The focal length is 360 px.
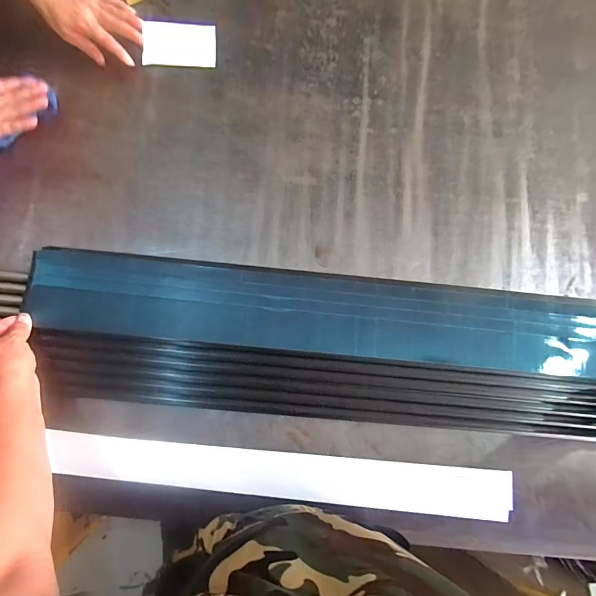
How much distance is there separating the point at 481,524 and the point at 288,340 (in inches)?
15.29

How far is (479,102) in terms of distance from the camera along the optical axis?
0.683 metres

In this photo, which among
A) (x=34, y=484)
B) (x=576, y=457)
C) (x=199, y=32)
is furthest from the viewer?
(x=199, y=32)

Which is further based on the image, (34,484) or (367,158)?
(367,158)

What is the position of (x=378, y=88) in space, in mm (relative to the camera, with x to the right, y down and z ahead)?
(125, -343, 666)

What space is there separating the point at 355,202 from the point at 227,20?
1.280 ft

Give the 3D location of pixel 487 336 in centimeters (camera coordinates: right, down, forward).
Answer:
(27.8, 6.3, 58.5)

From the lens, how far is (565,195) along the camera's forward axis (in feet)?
2.217

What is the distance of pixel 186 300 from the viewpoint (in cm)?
53.2

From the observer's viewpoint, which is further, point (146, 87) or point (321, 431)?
point (146, 87)

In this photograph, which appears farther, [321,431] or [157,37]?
[157,37]

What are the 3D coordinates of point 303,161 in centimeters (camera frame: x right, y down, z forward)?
(0.2, -21.7, 62.1)

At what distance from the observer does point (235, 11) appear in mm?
674

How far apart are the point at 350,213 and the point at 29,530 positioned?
573mm

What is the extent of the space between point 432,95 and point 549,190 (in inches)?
9.68

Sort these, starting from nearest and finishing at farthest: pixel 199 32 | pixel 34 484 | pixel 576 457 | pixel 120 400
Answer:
pixel 34 484 → pixel 120 400 → pixel 576 457 → pixel 199 32

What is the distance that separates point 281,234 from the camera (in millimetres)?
586

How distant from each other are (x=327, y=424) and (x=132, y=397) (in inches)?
11.69

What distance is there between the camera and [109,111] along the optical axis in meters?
0.586

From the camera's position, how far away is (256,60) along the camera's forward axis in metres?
0.646

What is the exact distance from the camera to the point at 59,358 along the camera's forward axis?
0.479 metres

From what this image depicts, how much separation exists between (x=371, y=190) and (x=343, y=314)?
214 mm

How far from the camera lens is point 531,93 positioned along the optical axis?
701 millimetres
